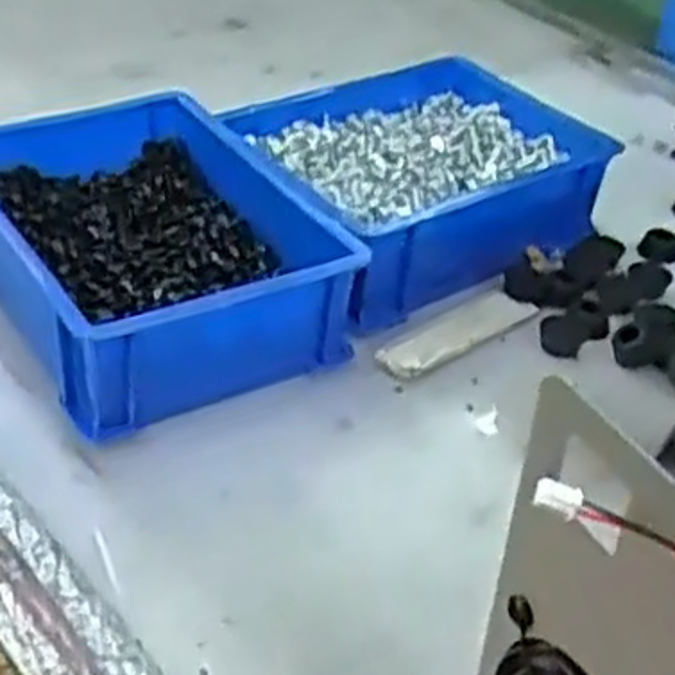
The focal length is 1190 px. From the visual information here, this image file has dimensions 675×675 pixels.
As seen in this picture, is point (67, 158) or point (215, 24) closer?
point (67, 158)

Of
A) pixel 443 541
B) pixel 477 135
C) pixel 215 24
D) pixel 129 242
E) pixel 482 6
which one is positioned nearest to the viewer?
pixel 443 541

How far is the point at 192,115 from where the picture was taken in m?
0.658

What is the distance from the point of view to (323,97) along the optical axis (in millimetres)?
695

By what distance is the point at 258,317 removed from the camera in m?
0.530

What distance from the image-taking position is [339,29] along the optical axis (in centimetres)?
100.4

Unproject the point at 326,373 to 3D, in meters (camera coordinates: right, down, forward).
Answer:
(-0.005, 0.017, 0.578)

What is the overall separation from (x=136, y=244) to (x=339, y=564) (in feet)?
0.723

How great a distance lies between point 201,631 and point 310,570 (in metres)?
0.051

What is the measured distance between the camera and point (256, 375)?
0.561 m

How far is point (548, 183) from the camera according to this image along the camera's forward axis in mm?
643

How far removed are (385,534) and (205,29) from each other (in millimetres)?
559

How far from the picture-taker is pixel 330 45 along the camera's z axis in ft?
3.264

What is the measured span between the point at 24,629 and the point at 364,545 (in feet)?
0.452

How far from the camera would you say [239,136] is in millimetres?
648

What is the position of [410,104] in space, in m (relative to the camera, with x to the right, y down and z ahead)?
(0.045, -0.143, 0.731)

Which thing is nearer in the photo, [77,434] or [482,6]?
[77,434]

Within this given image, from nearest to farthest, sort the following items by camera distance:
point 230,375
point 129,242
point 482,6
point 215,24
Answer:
point 230,375
point 129,242
point 215,24
point 482,6

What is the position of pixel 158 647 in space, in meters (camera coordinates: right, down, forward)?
(-0.066, 0.115, 0.443)

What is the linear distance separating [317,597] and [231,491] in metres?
0.070

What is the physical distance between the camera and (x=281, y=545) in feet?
1.600

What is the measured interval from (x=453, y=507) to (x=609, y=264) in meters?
0.222

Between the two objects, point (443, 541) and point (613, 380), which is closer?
point (443, 541)
